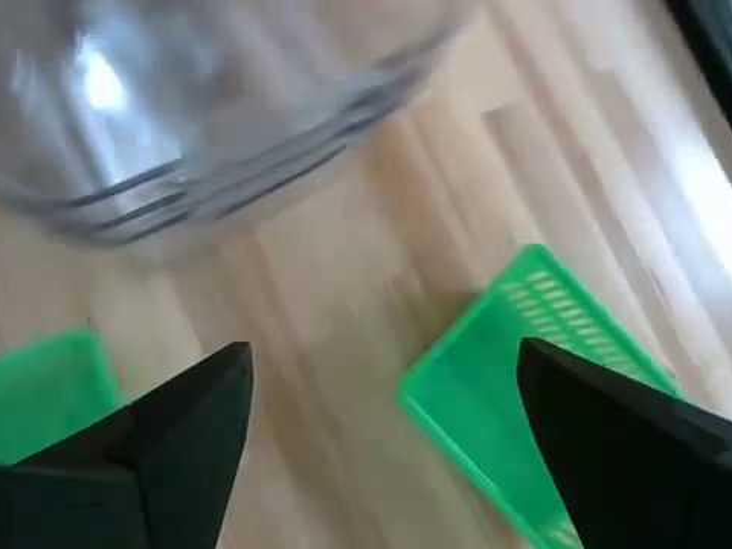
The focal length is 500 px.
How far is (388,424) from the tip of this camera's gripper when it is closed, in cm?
19.2

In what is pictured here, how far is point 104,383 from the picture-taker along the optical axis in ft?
0.839

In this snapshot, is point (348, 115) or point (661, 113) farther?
point (661, 113)

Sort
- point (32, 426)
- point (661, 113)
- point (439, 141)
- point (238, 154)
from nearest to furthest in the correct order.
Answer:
point (32, 426) < point (238, 154) < point (439, 141) < point (661, 113)

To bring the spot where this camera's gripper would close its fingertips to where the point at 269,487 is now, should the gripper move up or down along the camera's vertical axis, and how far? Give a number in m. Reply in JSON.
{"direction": "down", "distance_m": 0.098}

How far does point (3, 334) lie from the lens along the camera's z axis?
0.249 m

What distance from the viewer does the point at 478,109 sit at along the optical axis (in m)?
0.336

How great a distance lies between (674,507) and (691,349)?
335 millimetres

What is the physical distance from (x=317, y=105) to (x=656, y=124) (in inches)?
9.75

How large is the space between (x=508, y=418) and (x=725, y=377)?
0.545 ft

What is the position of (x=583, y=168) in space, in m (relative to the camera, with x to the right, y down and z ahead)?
(0.149, -0.073, 0.348)

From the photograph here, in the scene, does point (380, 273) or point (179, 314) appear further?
point (380, 273)

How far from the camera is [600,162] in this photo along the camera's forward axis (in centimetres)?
35.2

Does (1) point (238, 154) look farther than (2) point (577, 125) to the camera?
No

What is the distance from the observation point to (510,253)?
0.325 m

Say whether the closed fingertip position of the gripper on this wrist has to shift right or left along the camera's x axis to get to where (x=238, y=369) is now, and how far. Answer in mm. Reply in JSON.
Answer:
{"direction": "left", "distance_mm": 29}

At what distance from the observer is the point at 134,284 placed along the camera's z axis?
0.268 metres

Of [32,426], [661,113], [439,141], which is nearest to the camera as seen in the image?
[32,426]

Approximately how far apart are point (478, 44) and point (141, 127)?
0.229m

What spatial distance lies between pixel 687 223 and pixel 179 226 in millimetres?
345

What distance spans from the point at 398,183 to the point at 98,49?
196 mm

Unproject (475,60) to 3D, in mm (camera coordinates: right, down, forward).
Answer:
(74, -147, 341)

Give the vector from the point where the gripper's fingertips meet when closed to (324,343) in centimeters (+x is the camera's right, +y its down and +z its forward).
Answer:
(-3.0, 2.1, 17.8)

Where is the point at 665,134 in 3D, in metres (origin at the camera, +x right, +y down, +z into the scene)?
(0.217, -0.101, 0.368)

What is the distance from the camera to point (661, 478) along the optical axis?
6.7cm

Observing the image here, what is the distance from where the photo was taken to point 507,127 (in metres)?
0.339

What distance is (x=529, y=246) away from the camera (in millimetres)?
319
